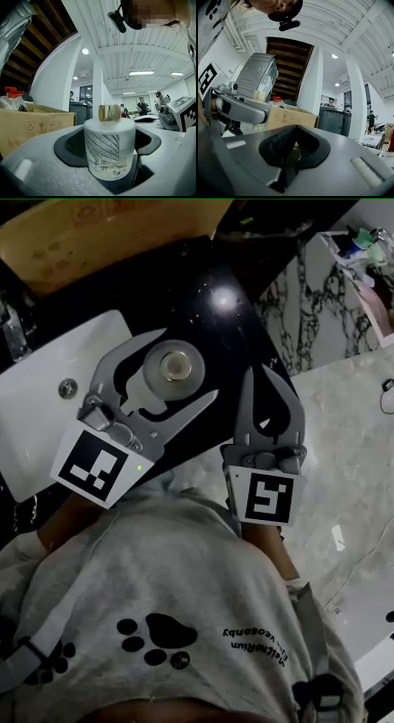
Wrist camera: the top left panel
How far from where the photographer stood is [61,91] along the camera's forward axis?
2.165 ft

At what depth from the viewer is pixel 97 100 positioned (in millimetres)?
1428

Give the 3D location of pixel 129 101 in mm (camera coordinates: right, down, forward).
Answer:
(3206, 309, 5414)

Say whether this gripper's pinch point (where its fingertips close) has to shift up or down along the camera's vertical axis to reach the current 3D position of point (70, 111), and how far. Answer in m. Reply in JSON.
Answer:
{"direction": "down", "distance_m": 0.160}

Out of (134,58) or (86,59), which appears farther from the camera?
(86,59)

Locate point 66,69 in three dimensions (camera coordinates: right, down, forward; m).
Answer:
(-0.462, -0.395, 0.740)

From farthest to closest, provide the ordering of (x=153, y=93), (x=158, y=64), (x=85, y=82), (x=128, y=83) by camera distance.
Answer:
(x=85, y=82) → (x=153, y=93) → (x=128, y=83) → (x=158, y=64)

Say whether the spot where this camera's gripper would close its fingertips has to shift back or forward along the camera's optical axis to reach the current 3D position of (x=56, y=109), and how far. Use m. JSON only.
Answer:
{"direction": "forward", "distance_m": 0.489}

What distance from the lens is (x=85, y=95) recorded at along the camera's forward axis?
22.818 feet

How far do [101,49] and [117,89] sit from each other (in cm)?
358.4

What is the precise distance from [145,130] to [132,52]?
6.330 ft

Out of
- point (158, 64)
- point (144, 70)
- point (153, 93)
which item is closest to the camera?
point (158, 64)

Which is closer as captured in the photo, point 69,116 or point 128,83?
point 69,116

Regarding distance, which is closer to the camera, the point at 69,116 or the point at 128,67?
the point at 69,116

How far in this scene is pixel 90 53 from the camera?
4.455 feet

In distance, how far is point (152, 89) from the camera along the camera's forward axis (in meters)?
3.58

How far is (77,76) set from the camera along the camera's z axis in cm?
643.9

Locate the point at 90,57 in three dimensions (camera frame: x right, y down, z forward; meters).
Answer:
(-0.703, -3.102, 4.026)

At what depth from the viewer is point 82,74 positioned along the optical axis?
6.14 m

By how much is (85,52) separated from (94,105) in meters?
4.12

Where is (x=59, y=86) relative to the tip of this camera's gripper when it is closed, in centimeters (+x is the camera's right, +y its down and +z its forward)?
(-52.9, -19.4, 59.1)

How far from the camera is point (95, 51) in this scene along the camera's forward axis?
4.262 feet

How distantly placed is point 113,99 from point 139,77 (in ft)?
11.31

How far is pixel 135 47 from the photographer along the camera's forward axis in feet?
3.50

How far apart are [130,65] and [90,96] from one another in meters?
5.38

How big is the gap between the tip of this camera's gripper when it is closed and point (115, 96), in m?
5.93

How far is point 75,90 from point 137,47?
7.72 meters
